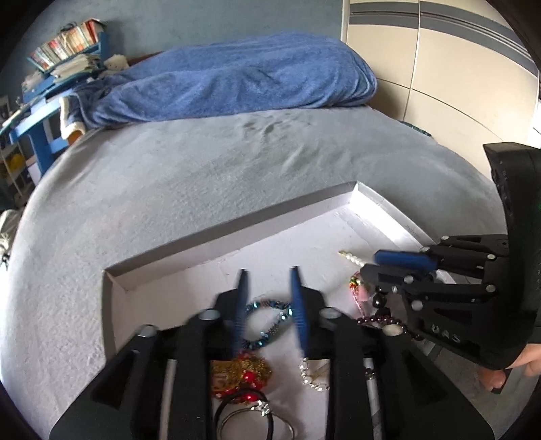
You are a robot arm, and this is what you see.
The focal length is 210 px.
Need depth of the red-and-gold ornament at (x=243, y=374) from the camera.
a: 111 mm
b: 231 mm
a
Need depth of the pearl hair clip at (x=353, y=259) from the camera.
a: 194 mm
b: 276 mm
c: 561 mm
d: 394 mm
a
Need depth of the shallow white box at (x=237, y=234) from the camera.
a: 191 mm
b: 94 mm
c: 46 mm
a
